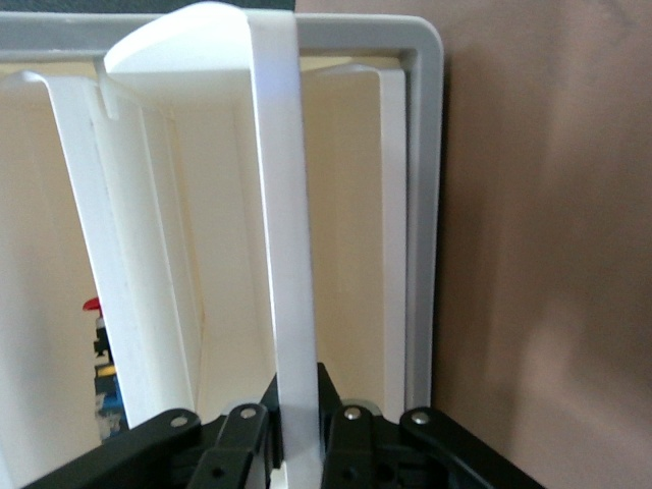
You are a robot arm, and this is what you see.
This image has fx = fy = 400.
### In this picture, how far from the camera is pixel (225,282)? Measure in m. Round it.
It's 0.50 metres away.

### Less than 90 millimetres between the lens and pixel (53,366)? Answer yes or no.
no

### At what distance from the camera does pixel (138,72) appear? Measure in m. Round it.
The camera is 0.16 metres from pixel (138,72).

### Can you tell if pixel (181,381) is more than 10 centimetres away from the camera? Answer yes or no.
yes

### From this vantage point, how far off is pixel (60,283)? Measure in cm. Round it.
Somewhere near 24 centimetres.

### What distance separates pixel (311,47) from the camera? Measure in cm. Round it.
Pixel (311,47) sits about 16 centimetres away.

